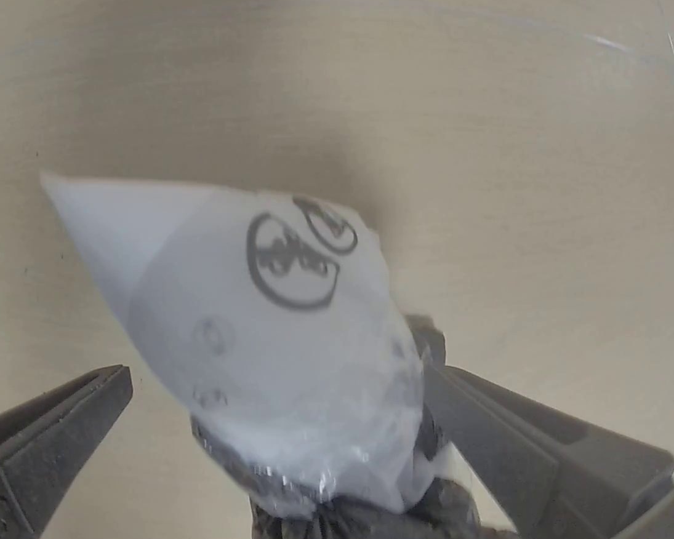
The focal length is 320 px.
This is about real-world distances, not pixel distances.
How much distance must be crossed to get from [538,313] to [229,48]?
210 mm

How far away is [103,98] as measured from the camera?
0.369ft

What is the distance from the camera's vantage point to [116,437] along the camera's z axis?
0.14 metres

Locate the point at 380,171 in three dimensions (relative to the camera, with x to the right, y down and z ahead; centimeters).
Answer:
(2.1, -4.4, 14.2)

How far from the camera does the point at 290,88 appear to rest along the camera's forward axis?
12.8 centimetres

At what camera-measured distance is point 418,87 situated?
0.452 feet

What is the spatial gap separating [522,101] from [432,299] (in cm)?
11.4

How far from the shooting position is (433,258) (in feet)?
0.50

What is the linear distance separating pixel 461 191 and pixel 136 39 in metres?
0.18

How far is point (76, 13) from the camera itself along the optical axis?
0.321 feet

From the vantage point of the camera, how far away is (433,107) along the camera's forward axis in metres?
0.14

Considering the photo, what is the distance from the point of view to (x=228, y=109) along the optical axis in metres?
0.12

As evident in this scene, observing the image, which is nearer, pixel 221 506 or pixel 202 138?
pixel 202 138

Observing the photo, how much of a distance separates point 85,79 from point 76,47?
0.02 metres

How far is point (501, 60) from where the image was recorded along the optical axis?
14.2 centimetres

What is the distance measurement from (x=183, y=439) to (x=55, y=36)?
233mm

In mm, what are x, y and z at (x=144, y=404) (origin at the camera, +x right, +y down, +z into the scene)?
(-96, 75, 144)

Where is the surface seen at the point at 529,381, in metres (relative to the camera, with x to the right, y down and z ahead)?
(0.113, 0.067, 0.177)

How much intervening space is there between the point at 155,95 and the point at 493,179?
0.17 m

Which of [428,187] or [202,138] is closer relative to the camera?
[202,138]
